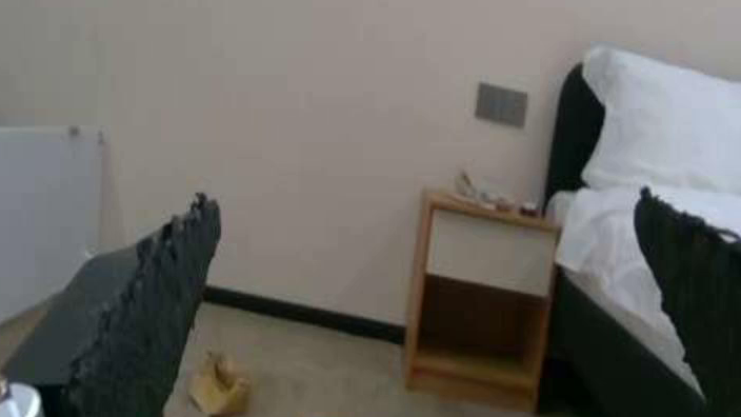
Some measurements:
Q1. check: width of the bag < 0.22 ft? Reply YES or NO.
A1. NO

Q2. Depth estimate for the bag, please.
A2. 4 ft

